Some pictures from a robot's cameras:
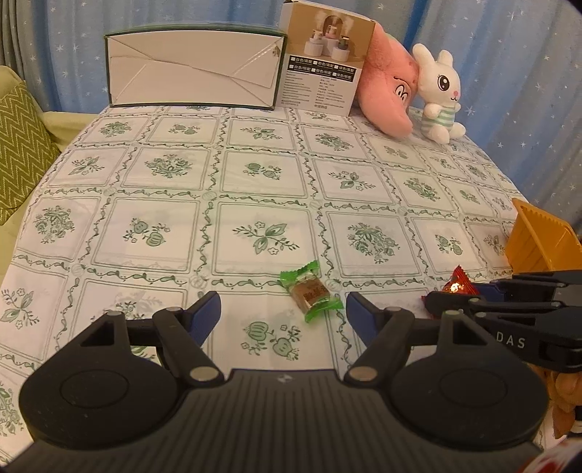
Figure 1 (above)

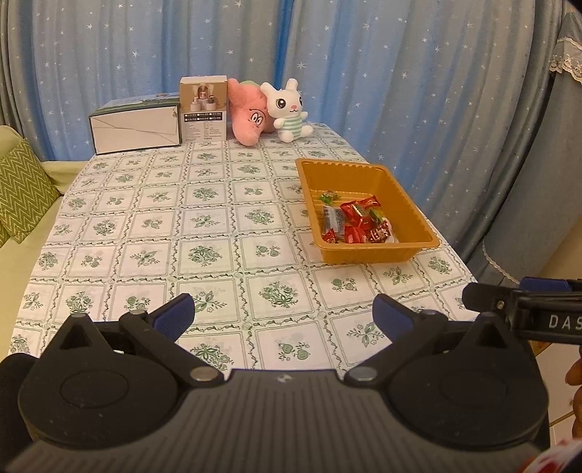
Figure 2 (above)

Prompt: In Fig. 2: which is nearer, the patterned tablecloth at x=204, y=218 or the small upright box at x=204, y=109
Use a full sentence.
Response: Weighing the patterned tablecloth at x=204, y=218 against the small upright box at x=204, y=109 for camera distance, the nearer is the patterned tablecloth.

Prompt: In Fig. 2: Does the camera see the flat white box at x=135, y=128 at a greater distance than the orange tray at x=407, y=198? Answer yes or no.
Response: Yes.

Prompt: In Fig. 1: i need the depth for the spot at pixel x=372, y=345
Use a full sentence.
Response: The spot at pixel x=372, y=345 appears at a camera distance of 0.073 m.

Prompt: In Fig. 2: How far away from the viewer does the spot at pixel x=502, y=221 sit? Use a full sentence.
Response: Looking through the camera, the spot at pixel x=502, y=221 is about 1.040 m away.

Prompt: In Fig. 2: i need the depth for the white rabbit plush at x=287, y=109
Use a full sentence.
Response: By my estimate, the white rabbit plush at x=287, y=109 is 0.728 m from the camera.

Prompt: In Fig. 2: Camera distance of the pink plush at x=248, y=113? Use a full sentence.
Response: The depth of the pink plush at x=248, y=113 is 0.739 m.

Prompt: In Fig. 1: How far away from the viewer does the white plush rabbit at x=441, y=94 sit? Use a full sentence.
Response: From the lens, the white plush rabbit at x=441, y=94 is about 0.389 m away.

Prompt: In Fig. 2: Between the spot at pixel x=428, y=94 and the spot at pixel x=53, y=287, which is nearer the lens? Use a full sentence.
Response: Looking at the spot at pixel x=53, y=287 and the spot at pixel x=428, y=94, the camera sits closer to the spot at pixel x=53, y=287.

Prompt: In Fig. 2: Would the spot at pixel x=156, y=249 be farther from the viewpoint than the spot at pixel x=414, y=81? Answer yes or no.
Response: No.

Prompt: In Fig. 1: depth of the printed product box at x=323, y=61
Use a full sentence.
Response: The distance from the camera to the printed product box at x=323, y=61 comes out to 0.367 m.

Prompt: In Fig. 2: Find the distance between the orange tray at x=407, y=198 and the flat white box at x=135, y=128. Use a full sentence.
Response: The flat white box at x=135, y=128 lies at a distance from the orange tray at x=407, y=198 of about 0.718 m.

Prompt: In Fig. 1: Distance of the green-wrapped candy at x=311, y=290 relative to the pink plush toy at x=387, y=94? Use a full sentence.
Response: The distance separating the pink plush toy at x=387, y=94 and the green-wrapped candy at x=311, y=290 is roughly 0.377 m.

